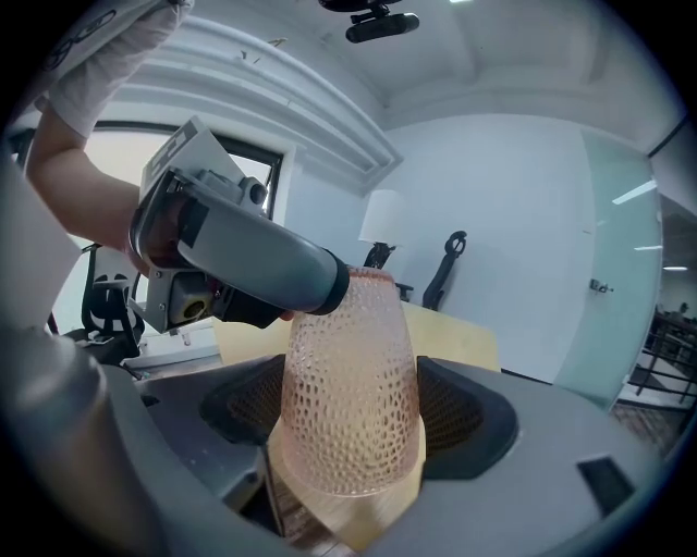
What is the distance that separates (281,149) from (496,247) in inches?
80.71

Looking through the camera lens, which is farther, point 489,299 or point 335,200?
point 335,200

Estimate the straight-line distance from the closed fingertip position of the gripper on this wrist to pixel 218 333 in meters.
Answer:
0.294

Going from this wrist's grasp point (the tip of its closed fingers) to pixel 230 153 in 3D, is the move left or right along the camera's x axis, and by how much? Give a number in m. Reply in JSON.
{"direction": "left", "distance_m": 1.011}

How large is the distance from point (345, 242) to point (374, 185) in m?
0.771

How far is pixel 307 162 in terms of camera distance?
1333 millimetres

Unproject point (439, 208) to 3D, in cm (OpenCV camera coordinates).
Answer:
(82.8, -64.1, 134.6)

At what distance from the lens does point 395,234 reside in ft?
1.573

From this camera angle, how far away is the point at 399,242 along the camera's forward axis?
19.24 inches

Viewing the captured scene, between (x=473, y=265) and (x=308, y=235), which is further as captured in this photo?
(x=308, y=235)

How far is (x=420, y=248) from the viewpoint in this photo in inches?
58.67

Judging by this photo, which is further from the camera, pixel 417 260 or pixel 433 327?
pixel 417 260

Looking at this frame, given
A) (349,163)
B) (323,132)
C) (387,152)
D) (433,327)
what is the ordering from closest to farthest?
(433,327) → (323,132) → (387,152) → (349,163)

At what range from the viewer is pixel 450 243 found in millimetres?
1064

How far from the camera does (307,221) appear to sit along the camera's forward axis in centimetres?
149.6

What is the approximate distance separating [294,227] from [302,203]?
25.2 cm

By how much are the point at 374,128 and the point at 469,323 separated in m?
1.612

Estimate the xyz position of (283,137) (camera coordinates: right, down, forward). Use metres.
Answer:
(-0.558, -1.188, 1.091)

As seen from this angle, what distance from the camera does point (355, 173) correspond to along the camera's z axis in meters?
1.764

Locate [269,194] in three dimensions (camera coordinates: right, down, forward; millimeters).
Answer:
(-770, -804, 1395)

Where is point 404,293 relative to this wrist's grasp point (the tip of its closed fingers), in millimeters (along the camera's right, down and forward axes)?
(530, 95, 1414)

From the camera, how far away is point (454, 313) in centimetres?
129.8

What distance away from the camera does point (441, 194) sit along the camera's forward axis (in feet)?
4.331

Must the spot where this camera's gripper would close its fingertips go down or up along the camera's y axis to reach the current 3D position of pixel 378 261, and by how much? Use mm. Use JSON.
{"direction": "up", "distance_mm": 107}

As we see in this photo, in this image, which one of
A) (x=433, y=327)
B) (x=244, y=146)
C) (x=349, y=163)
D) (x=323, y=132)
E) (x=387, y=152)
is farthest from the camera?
(x=349, y=163)

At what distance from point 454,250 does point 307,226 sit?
49.69 inches

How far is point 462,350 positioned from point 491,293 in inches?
47.28
